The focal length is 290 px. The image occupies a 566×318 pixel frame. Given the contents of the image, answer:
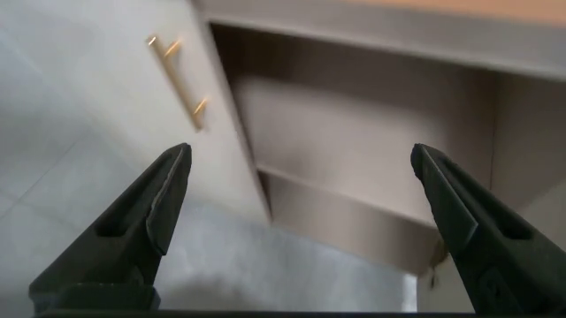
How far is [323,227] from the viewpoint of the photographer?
791 millimetres

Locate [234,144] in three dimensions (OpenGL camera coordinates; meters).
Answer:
(-0.077, 0.023, -0.471)

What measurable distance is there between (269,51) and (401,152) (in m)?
0.365

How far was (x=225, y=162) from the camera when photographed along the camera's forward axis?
1.795ft

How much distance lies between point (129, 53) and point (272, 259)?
67.9 cm

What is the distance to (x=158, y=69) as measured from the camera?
1.226ft

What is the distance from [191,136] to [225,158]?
7.1 cm

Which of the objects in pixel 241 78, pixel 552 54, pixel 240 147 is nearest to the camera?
pixel 552 54

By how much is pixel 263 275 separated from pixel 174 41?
27.94 inches

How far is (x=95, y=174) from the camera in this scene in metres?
0.737

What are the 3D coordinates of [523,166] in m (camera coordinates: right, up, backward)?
(0.311, -0.011, -0.369)

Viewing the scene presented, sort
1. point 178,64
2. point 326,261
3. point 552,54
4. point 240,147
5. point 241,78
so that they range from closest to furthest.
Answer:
point 552,54 → point 178,64 → point 240,147 → point 241,78 → point 326,261

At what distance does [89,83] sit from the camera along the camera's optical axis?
0.493 metres

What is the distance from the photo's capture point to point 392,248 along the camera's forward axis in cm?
73.6

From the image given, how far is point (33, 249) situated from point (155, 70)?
577 millimetres

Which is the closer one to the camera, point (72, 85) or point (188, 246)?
point (72, 85)

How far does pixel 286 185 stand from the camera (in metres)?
0.840

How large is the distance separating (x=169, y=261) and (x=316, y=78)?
70.8cm

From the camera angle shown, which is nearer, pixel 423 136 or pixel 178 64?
pixel 178 64

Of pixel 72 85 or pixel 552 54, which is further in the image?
pixel 72 85

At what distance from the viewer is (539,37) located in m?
0.173

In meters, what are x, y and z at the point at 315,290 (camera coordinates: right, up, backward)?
(0.093, -0.369, -0.805)

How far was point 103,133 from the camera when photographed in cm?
69.4
